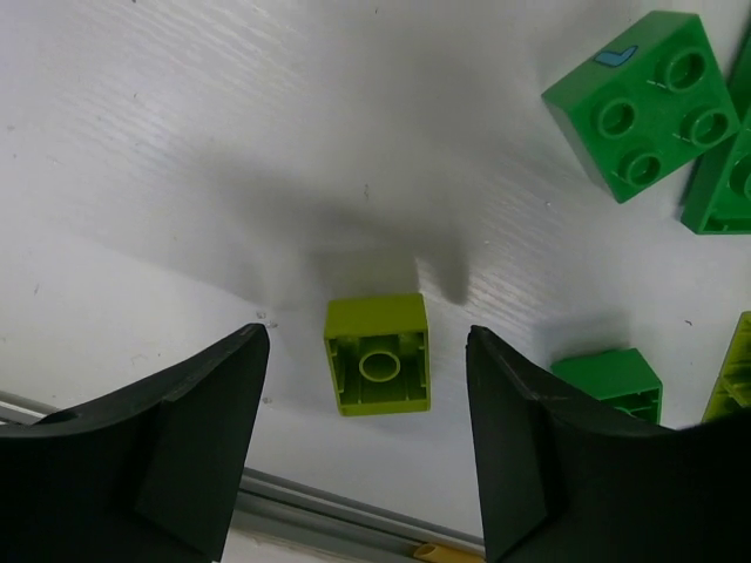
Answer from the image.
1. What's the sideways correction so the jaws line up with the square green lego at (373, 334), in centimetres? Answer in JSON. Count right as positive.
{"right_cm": 0.6}
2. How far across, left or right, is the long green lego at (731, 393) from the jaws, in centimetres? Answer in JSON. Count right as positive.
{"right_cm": 14.4}
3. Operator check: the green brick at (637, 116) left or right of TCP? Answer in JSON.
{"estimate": "right"}
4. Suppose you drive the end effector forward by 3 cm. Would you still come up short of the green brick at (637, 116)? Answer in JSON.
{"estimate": false}
